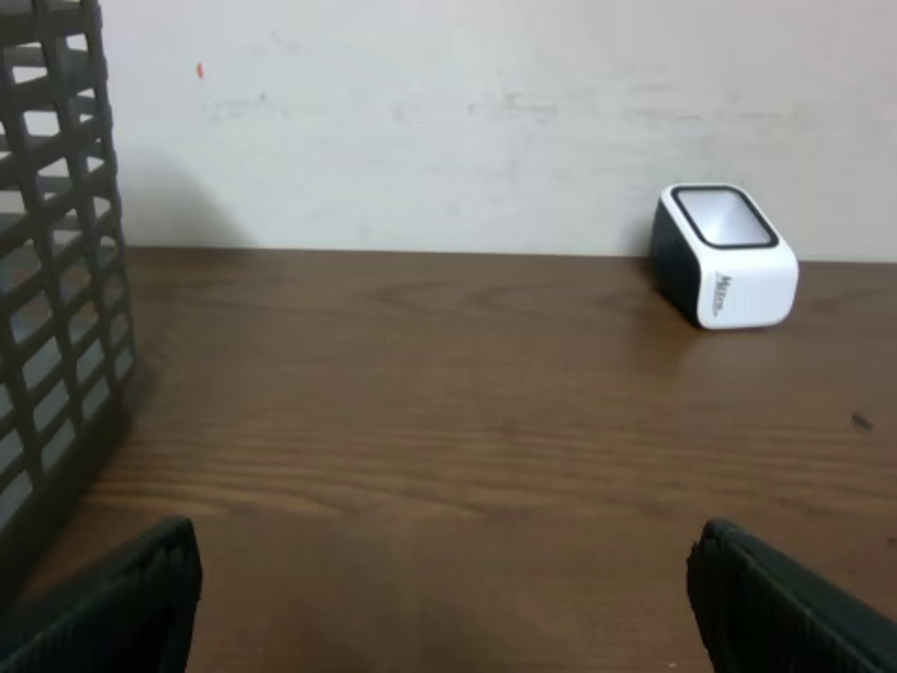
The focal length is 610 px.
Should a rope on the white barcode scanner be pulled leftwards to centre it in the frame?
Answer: yes
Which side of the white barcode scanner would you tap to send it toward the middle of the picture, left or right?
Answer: right
